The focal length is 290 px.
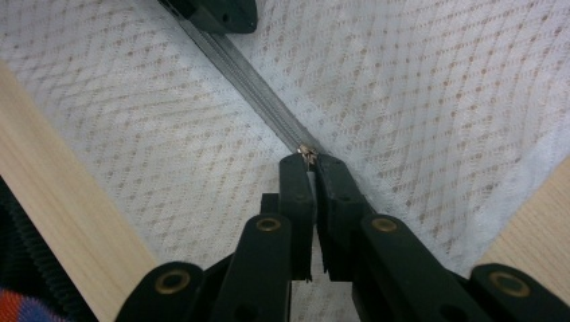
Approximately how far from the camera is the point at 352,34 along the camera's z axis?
0.375 feet

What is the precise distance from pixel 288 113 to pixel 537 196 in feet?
0.316

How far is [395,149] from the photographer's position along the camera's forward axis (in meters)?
0.112

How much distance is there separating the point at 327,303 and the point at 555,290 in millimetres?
82

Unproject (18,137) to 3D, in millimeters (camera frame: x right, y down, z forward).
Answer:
(-116, -10, 127)

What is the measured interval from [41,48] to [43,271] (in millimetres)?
98

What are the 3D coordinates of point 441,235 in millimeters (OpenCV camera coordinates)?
(59, 28, 109)

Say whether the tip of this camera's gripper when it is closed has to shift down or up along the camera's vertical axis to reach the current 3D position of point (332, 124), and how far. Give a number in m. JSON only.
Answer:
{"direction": "up", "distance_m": 0.020}

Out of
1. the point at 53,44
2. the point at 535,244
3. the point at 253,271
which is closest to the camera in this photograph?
the point at 253,271

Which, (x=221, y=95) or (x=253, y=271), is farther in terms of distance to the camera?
(x=221, y=95)

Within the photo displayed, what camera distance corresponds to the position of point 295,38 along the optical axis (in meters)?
0.117

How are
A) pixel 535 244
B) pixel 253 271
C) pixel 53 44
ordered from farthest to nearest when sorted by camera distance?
pixel 53 44
pixel 535 244
pixel 253 271

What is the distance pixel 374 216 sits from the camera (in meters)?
0.070

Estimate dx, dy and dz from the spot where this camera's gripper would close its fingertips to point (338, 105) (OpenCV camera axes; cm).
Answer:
(1.2, -2.9, 0.4)

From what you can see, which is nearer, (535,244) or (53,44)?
(535,244)

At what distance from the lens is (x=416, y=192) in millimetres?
111

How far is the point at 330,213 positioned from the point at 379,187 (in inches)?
1.84

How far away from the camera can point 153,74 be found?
0.124 metres

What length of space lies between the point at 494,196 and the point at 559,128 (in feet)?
0.112

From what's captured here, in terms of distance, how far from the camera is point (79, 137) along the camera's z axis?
0.123 meters

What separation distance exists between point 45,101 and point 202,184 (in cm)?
7.9

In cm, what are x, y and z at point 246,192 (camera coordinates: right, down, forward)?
(-1.4, 1.2, 10.9)

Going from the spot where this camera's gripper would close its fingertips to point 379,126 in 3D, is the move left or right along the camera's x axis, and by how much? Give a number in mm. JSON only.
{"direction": "right", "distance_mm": 28}

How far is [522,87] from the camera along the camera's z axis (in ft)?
0.358

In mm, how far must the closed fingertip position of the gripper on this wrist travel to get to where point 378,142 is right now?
31

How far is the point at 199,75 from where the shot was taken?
12.2cm
